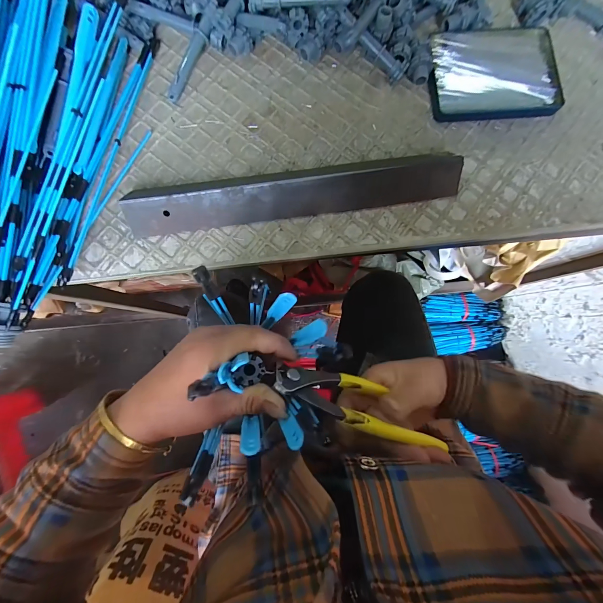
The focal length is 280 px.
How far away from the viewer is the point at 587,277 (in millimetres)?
715

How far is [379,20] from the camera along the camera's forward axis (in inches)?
10.65

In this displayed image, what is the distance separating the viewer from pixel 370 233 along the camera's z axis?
0.920 feet

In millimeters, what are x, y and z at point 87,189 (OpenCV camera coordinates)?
(-201, -105, 265)

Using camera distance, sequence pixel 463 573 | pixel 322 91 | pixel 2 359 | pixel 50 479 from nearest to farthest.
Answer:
pixel 463 573 < pixel 50 479 < pixel 322 91 < pixel 2 359

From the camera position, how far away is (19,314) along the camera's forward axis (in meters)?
0.238

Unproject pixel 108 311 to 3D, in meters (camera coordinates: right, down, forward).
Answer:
(-0.588, 0.031, 0.862)

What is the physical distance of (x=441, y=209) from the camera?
284 mm

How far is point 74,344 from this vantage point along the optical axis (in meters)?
1.009

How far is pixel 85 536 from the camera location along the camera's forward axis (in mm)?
199

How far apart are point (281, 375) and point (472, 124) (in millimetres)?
318

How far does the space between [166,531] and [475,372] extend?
0.671 meters

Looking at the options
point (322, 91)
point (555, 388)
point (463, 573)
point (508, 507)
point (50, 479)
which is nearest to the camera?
point (463, 573)

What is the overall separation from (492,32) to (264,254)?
346 millimetres

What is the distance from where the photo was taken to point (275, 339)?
0.691ft

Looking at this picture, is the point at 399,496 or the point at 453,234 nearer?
the point at 399,496

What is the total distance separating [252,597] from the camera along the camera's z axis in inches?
5.88

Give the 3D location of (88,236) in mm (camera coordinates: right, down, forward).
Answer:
(-204, -62, 271)

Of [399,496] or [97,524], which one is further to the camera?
[97,524]

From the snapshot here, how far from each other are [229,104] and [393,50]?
172mm

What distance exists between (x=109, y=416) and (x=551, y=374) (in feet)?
3.644

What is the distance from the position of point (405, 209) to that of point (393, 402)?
0.185 meters

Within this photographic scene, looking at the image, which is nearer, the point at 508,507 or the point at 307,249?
the point at 508,507
